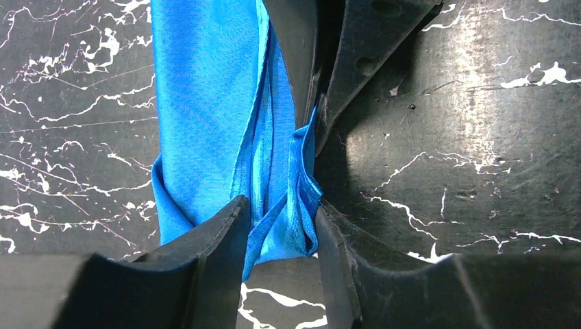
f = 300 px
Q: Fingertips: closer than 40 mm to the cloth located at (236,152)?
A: No
